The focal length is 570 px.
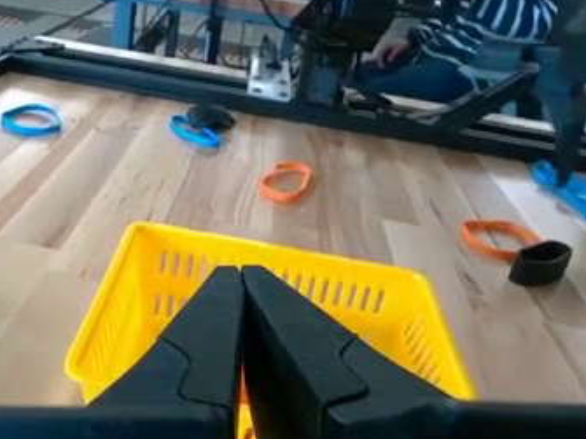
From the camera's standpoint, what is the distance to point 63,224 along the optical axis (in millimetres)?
367

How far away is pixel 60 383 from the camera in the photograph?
0.254 m

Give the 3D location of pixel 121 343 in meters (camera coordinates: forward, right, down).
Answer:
(0.254, -0.079, 0.057)

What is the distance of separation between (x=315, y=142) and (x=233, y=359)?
0.540 m

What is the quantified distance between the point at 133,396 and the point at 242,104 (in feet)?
1.971

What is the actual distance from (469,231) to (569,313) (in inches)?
3.72

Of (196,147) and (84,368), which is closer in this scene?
(84,368)

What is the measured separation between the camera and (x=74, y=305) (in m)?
0.301

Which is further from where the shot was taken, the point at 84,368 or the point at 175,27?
the point at 175,27

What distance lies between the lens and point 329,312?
303 millimetres

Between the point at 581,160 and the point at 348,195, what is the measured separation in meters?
0.318

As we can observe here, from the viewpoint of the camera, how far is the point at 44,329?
11.02 inches

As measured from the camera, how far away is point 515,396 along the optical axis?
12.83 inches

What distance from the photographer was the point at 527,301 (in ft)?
1.359

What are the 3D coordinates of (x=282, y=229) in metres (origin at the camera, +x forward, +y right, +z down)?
(0.426, -0.010, 0.007)

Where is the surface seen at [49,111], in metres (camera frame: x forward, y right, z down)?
(0.521, -0.238, -0.106)

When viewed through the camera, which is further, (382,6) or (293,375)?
(382,6)

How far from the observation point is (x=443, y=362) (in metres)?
0.252

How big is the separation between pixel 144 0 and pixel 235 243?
59.24 inches

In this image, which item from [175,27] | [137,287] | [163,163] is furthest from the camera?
[175,27]

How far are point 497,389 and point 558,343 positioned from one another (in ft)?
0.245

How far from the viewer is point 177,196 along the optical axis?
43.8 centimetres

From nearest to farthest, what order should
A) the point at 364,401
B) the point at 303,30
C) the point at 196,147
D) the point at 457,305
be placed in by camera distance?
the point at 364,401, the point at 457,305, the point at 196,147, the point at 303,30
